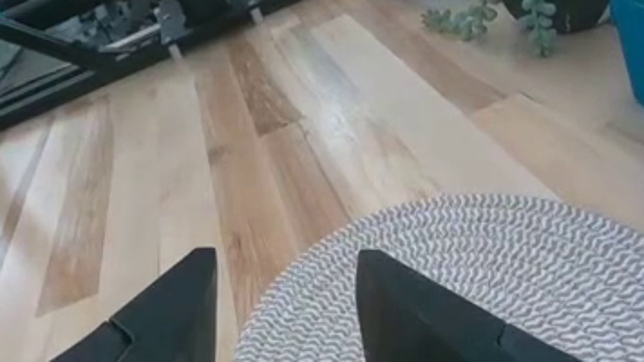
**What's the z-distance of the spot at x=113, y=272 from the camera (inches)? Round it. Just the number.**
15

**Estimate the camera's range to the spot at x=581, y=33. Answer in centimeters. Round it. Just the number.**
44

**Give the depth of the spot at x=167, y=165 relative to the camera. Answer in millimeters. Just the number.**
471

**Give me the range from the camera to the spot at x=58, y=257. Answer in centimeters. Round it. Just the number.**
41

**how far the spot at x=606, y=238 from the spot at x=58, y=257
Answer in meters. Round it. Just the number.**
0.34

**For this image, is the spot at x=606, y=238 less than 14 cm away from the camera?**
No.

